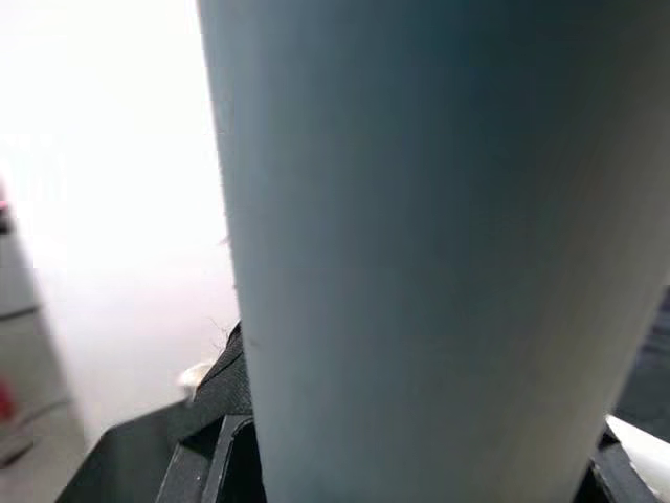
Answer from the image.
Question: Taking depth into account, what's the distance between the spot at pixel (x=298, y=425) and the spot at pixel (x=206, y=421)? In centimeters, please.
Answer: 1.6 cm.

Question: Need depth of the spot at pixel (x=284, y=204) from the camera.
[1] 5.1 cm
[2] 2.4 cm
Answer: [1]

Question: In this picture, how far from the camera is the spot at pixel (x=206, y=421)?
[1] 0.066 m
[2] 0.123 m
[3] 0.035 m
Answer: [1]

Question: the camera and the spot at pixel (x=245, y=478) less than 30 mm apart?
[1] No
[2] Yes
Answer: [1]

